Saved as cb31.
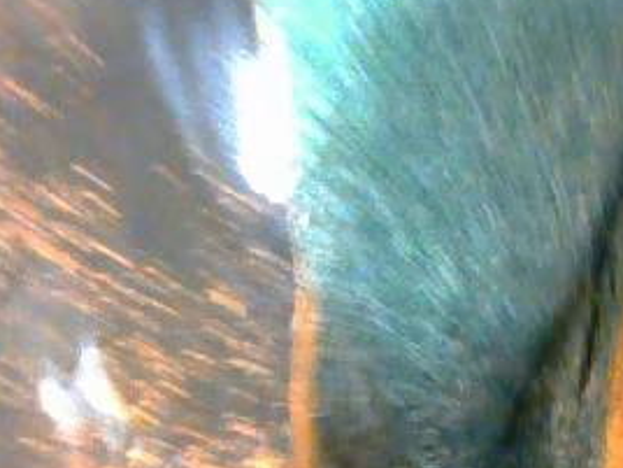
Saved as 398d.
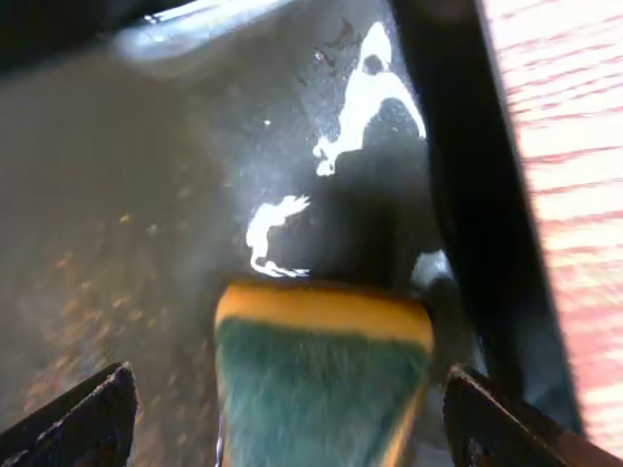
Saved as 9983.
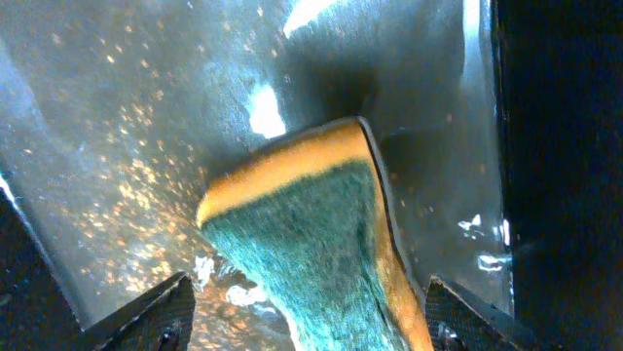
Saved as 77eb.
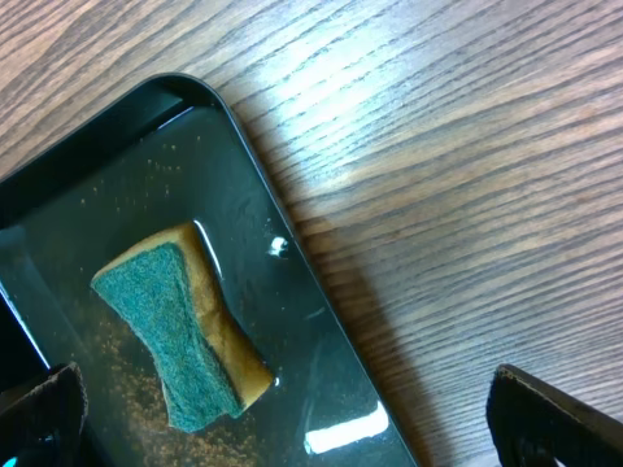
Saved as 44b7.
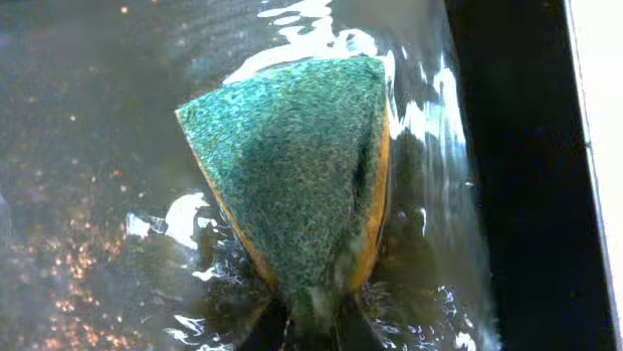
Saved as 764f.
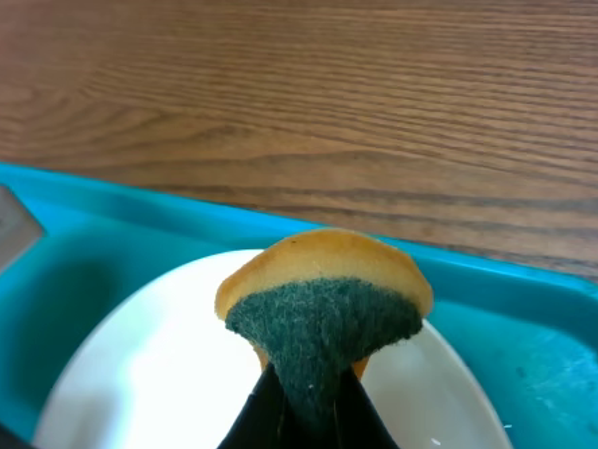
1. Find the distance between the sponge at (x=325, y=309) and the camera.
Approximately 3.1in.
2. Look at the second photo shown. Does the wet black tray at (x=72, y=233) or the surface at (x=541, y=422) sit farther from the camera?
the wet black tray at (x=72, y=233)
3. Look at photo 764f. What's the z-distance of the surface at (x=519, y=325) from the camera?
That's 6.0in.
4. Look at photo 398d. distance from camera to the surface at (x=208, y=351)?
The depth is 5.0in.
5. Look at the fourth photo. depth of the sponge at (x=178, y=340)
Depth: 7.5in.
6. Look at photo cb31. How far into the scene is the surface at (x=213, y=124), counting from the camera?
4.6in, roughly.
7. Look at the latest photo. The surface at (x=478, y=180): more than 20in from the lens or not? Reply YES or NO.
NO
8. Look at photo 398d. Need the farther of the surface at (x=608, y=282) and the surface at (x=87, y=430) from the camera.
The surface at (x=608, y=282) is the more distant one.
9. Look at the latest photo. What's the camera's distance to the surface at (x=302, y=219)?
That's 7.9in.
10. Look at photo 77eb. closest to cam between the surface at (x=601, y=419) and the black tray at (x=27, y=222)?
Looks like the surface at (x=601, y=419).
